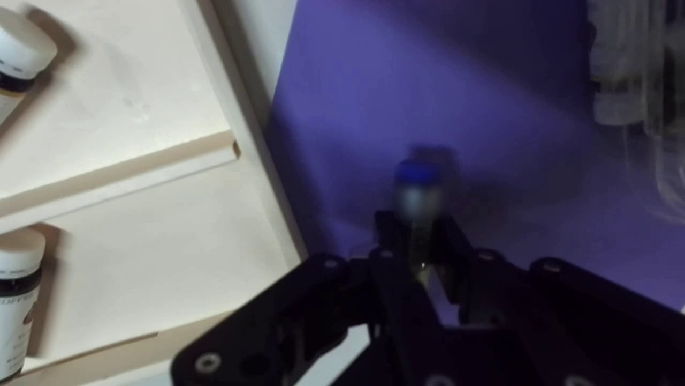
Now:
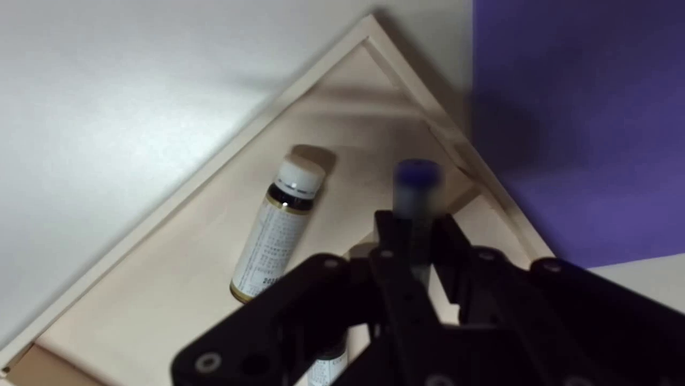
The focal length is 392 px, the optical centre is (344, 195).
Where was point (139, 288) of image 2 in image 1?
out of view
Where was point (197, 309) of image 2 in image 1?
out of view
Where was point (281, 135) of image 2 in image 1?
out of view
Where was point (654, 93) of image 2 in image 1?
[480, 141]
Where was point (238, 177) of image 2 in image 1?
out of view
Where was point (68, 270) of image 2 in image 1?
out of view
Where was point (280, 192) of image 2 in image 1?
out of view
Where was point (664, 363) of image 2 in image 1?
on the gripper
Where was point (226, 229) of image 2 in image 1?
out of view
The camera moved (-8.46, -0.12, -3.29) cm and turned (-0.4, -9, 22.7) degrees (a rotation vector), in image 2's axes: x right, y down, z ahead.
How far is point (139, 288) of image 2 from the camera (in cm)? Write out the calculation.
Same point in image 1: out of view, so can't triangulate
Depth by eye ≈ 21.5 cm
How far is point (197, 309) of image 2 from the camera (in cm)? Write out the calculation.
Same point in image 1: out of view, so can't triangulate
Depth by eye ≈ 22.3 cm
